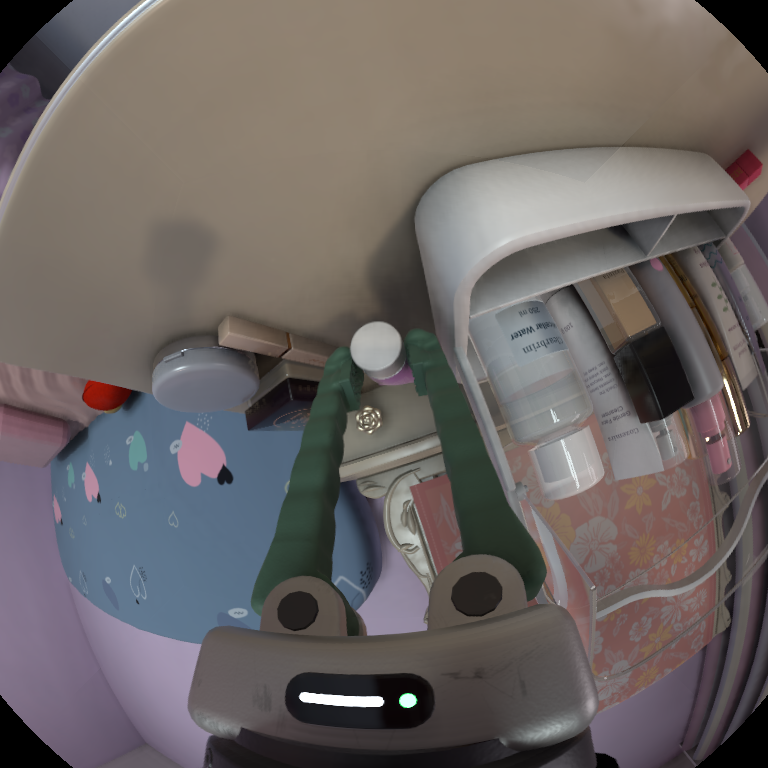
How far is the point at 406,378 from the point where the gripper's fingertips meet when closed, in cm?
2.5

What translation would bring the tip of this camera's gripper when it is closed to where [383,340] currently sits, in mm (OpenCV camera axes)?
(0, -8, -19)

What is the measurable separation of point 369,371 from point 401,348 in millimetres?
20

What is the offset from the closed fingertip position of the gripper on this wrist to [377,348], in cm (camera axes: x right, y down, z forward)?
(-0.3, -0.4, -1.9)

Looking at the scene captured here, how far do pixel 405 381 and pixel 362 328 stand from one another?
5.5 cm

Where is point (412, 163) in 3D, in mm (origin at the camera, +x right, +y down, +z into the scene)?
(11, -87, 95)

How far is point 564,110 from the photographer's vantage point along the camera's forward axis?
0.071 meters

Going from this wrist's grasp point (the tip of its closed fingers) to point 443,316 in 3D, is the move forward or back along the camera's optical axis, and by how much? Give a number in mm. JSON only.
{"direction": "back", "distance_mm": 21}

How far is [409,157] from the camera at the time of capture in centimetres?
9.2

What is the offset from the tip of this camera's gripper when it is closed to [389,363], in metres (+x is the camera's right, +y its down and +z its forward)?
(0.003, 0.004, -0.022)

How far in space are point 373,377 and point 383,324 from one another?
0.032 m

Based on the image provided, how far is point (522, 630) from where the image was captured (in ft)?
0.082

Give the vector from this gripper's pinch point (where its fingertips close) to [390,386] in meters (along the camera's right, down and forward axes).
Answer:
(0.007, 0.017, 0.155)

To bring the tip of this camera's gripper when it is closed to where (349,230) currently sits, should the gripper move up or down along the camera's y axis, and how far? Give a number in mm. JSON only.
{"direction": "up", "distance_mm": 55}

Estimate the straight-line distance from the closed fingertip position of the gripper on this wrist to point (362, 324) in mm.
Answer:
43

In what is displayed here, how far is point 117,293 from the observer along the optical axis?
9.6 centimetres

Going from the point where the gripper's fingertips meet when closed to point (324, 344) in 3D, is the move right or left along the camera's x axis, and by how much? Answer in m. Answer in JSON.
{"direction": "left", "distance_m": 0.042}

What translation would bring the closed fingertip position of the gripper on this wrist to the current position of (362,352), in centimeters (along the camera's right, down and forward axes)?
(-1.1, -0.2, -1.8)

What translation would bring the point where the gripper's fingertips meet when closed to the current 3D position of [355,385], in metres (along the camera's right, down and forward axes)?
(-0.014, 0.015, -0.022)

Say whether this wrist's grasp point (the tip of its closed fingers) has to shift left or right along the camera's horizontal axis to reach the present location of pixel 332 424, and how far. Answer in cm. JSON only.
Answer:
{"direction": "left", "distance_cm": 1.9}
